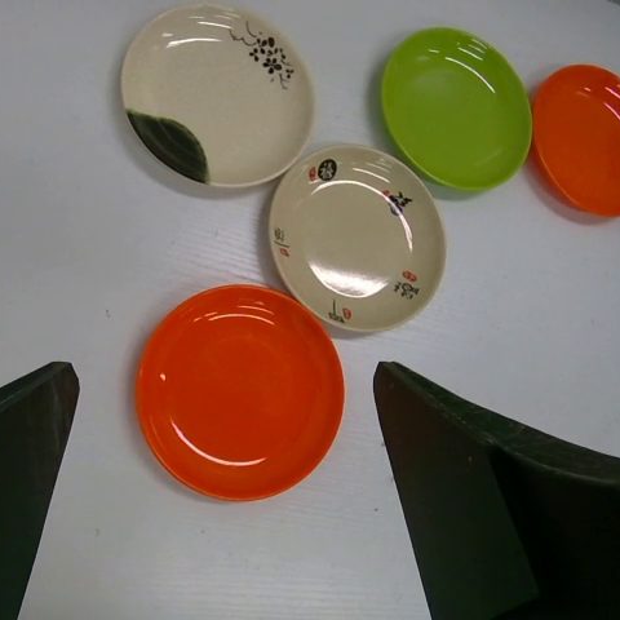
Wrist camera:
### With the lime green plate seen at column 455, row 102 as the reference, is the orange plate seen at column 240, row 390 to its left or right in the image?
Left.

### When the lime green plate seen at column 455, row 102 is moved to the cream plate seen at column 217, row 91, does it go right or left in the photo?
Left.

### From what you can see, is the orange plate seen at column 240, row 390 narrow enough to fit between fingers opened to 30 centimetres? (yes/no)
Yes.

### Which way in the image, up or down, should the robot move the orange plate seen at column 240, row 390 to put it at the lime green plate seen at column 455, row 102?
Up.

### To get the cream plate seen at column 217, row 91 onto the orange plate seen at column 240, row 390, is the required image direction down or up?
Down.

